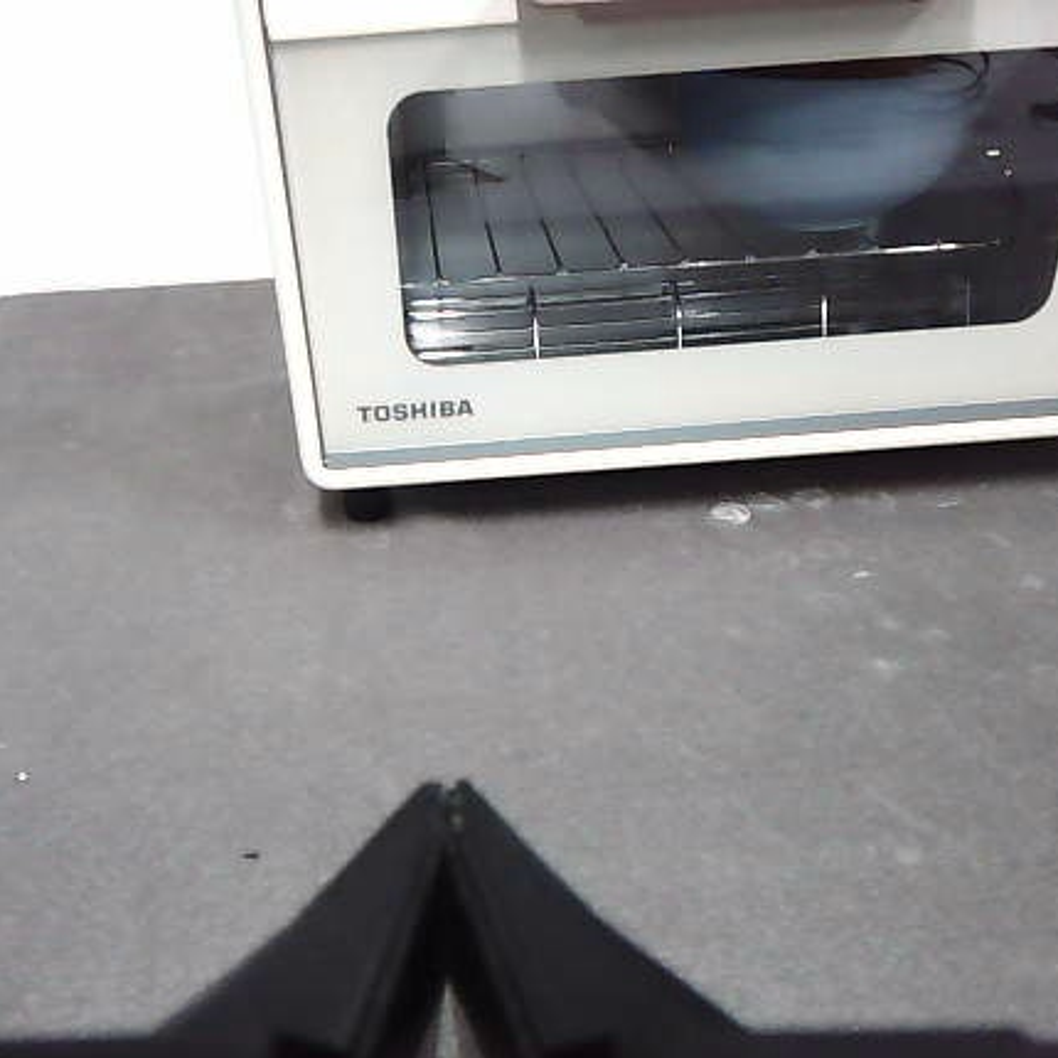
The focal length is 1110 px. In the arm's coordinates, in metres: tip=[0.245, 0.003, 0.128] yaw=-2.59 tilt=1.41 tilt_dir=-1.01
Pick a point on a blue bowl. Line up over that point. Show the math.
Blue bowl: pixel (820, 146)
Going straight down, the gripper lands: below the picture
Error right in the picture ≈ 0.120 m
Error up in the picture ≈ 0.290 m
Picture right, in the arm's axes = (cos(yaw), sin(yaw)) = (cos(-2.59), sin(-2.59)) = (-0.852, -0.524)
Picture up, in the arm's axes = (-sin(yaw), cos(yaw)) = (0.524, -0.852)
Move = error right × picture right + error up × picture up = 0.120 × (-0.852, -0.524) + 0.290 × (0.524, -0.852) = (0.050, -0.310) m
New position = tip + move = (0.245, 0.003) + (0.050, -0.310) = (0.295, -0.307) m
Distance to move = √(0.050² + (-0.310)²) = 0.314 m
Lined up before the move (within 0.02 m)? 0.314 ≥ 0.02, so no
